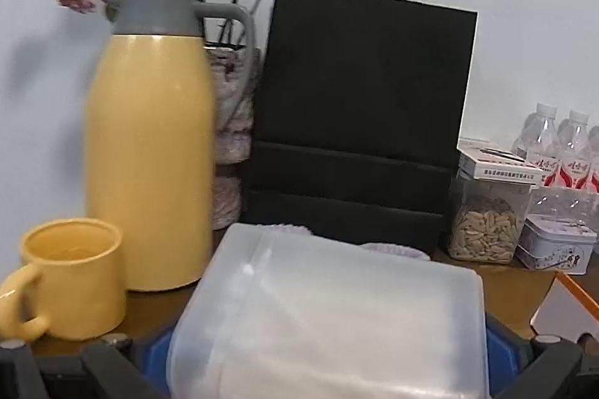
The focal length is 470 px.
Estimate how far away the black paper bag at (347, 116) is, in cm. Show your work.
Physical size ≈ 25.8 cm
Edge pixels: (253, 102), (458, 134)
Size in the image = √((458 - 253)² + (134 - 102)²) = 207 px
Depth = focal length · physical size / size in the image = 470 · 25.8 / 207 = 58.6 cm
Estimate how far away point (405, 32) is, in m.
0.54
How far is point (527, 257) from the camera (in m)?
0.63
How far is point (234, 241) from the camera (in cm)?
13.6
